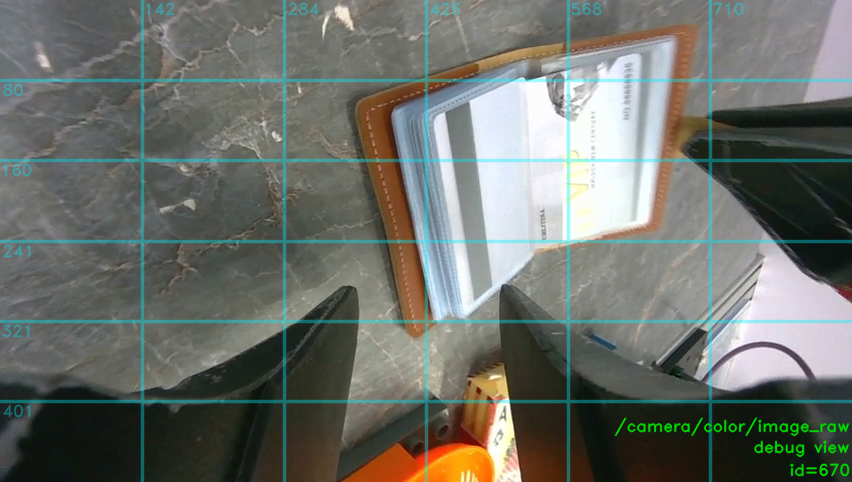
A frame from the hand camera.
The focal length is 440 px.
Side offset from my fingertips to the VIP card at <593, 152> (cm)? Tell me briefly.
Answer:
Estimate: 7.6cm right.
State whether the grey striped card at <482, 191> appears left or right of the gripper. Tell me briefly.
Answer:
From what I can see, right.
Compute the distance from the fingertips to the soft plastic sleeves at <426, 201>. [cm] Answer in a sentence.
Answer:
The gap is 3.6cm.
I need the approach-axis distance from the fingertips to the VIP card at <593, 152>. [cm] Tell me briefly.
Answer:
7.7cm along the approach axis.
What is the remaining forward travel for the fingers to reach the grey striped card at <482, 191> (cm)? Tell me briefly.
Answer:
Estimated 4.6cm.
